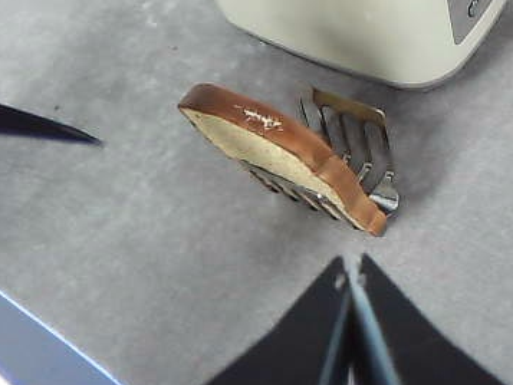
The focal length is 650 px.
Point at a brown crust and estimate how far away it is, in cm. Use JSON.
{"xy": [211, 99], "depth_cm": 34.3}
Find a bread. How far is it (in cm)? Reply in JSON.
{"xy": [243, 127], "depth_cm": 33.2}
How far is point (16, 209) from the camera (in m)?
0.547
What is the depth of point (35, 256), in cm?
51.5
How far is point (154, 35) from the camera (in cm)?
62.7
